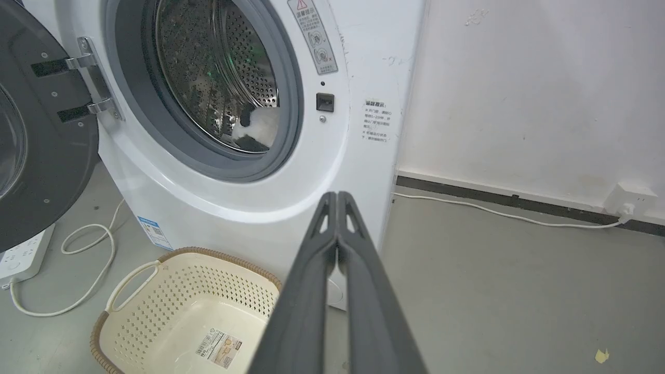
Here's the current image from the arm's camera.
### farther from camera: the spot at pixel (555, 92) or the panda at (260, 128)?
The spot at pixel (555, 92) is farther.

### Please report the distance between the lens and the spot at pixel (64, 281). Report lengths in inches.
Around 26.4 inches.

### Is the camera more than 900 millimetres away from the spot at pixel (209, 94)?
no

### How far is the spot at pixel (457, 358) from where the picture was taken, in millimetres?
Around 535 millimetres.

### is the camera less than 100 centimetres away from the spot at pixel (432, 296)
yes

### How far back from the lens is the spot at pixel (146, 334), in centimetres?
Roughly 51.0 centimetres from the viewpoint.

